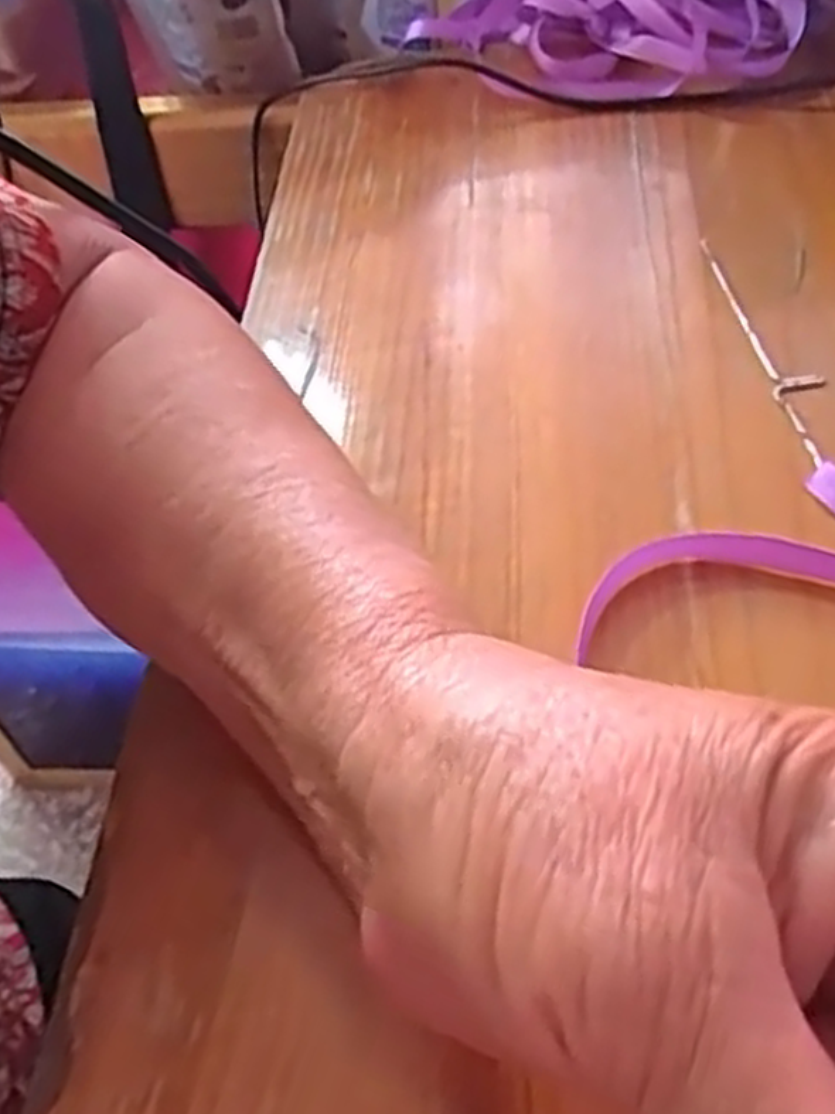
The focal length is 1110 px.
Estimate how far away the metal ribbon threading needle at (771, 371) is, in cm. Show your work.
Edges: (701, 249), (826, 461)
Physical size ≈ 7.6 cm
Size in pixels = √((826 - 701)² + (461 - 249)²) = 246 px
Distance from the camera = focal length × physical size / size in pixels = 1110 × 7.6 / 246 = 34.3 cm
